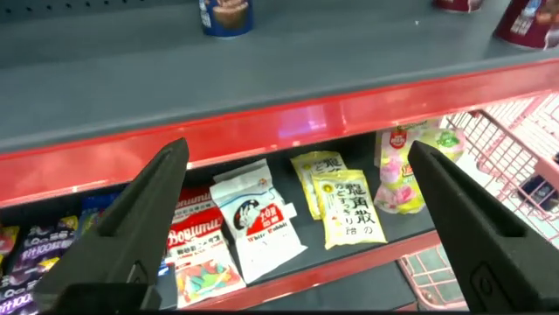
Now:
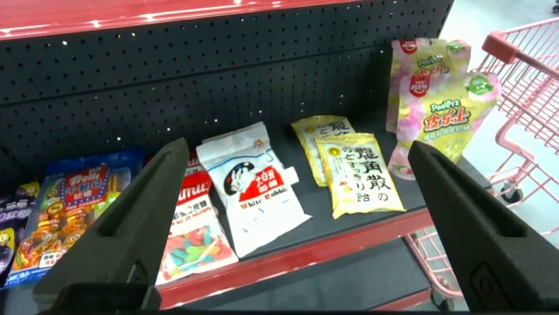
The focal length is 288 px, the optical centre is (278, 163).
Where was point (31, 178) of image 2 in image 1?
[69, 210]
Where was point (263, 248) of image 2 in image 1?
[266, 275]
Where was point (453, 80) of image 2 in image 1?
[426, 135]
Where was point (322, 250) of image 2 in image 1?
[316, 276]
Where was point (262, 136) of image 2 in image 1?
[265, 175]
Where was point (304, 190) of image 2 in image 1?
[301, 222]
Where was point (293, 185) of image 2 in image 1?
[291, 219]
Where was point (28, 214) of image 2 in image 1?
[70, 245]
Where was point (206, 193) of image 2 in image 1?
[219, 229]
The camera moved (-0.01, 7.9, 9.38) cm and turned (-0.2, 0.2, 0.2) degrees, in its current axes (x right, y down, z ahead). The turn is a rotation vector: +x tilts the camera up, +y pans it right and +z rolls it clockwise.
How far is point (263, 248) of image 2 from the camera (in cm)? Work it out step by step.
In image 1: (266, 275)
Lens distortion: small
With the camera's turn undone = (266, 275) rotated by (0.2, -0.2, -0.2) degrees = (265, 274)
Parallax in y = 274 - 248 = 26 px
Pixels from centre = 274 - 163 = 111 px
Depth = (focal length * move down - pixels from centre * move ahead) / parallax = (288 * 7.9 - 111 * 9.38) / 26 = (2275.2 - 1041.18) / 26 = 1234.02 / 26 = 47.5 cm
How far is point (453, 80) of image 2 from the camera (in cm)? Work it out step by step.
In image 1: (426, 135)
Lens distortion: small
With the camera's turn undone = (426, 135) rotated by (0.2, -0.2, -0.2) degrees = (425, 134)
Parallax in y = 134 - 80 = 54 px
Pixels from centre = 134 - 163 = -29 px
Depth = (focal length * move down - pixels from centre * move ahead) / parallax = (288 * 7.9 - (-29) * 9.38) / 54 = (2275.2 - (-272.02)) / 54 = 2547.22 / 54 = 47.2 cm
